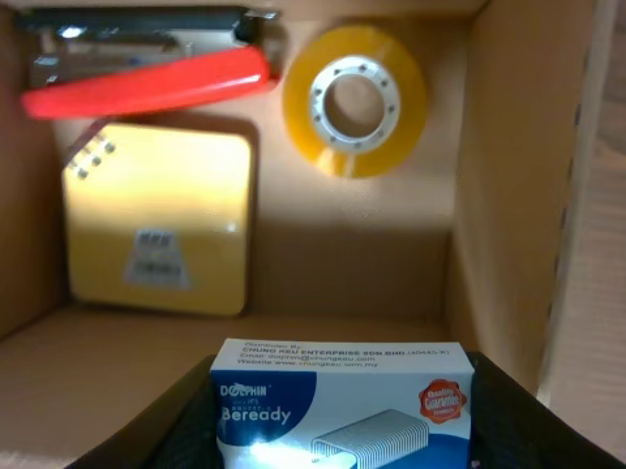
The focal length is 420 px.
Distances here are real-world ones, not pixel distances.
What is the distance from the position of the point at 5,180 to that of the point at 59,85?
43 mm

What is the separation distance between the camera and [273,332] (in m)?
0.187

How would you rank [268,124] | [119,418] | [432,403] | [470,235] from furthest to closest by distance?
[268,124] → [470,235] → [119,418] → [432,403]

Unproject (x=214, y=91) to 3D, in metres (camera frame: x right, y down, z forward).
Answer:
(-0.038, -0.056, 0.168)

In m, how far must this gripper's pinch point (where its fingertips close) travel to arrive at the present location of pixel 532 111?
0.087

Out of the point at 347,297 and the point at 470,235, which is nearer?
the point at 470,235

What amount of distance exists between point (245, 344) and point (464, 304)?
104 mm

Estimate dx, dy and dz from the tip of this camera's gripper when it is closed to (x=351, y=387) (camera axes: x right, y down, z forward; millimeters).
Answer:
(2, -5, -15)

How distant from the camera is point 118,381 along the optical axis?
0.500 feet

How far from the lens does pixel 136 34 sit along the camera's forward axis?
171 mm

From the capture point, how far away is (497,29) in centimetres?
13.6

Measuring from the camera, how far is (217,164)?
0.588ft

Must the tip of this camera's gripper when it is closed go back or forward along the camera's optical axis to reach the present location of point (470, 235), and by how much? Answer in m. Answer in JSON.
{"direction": "forward", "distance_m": 0.065}

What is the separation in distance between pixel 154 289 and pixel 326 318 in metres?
0.079

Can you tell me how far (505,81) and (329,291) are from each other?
4.47 inches

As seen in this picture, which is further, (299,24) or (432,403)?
(299,24)

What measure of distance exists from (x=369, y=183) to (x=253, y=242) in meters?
0.059

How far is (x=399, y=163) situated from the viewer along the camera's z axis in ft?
0.566

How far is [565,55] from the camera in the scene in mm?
93

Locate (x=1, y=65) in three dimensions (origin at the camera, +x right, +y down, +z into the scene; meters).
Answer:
(-0.118, -0.064, 0.166)

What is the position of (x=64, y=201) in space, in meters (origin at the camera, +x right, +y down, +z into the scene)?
(-0.108, -0.015, 0.190)

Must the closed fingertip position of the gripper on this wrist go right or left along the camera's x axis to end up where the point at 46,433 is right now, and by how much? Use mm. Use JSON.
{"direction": "left", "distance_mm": 82}

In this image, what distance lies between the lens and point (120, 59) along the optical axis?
0.573 feet

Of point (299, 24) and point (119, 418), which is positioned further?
point (299, 24)

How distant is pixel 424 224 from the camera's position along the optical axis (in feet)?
0.607

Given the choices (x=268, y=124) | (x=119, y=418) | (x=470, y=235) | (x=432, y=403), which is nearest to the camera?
(x=432, y=403)

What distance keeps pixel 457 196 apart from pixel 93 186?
0.156 m
